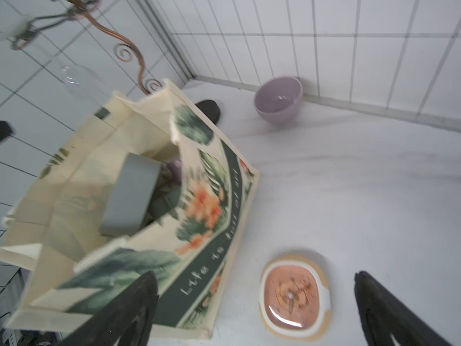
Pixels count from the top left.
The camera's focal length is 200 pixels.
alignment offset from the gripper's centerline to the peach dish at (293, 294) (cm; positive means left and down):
(-5.1, 19.0)
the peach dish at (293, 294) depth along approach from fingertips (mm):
118
